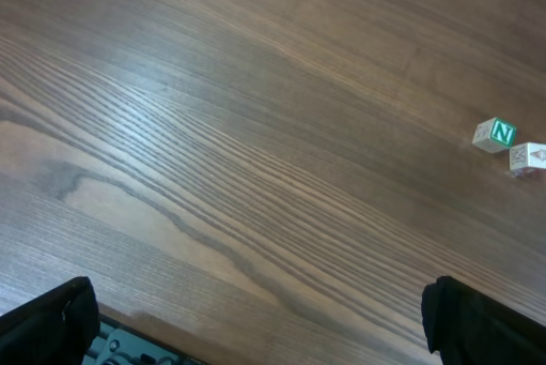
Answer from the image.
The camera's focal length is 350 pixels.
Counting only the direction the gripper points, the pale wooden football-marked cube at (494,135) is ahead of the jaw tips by 32 centimeters.
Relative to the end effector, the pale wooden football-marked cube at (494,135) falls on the right.
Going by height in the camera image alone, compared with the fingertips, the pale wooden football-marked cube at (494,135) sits higher.
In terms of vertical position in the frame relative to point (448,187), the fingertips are further down.
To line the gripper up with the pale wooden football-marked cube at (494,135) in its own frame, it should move 27 centimeters to the right and 7 centimeters down.
